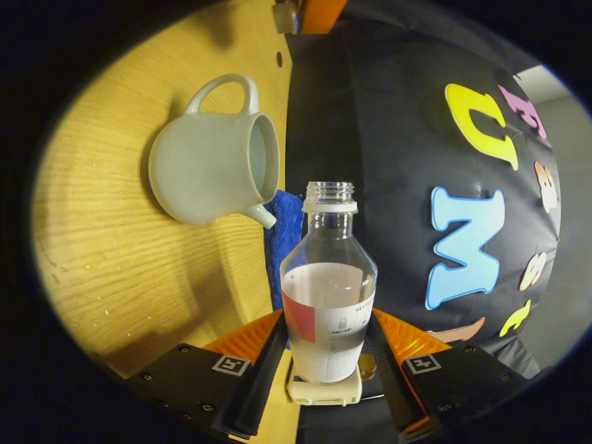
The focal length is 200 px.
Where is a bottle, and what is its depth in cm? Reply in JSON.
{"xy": [328, 267], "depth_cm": 9.2}
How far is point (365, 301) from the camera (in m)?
0.094
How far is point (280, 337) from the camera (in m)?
0.104
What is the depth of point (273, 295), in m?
0.211
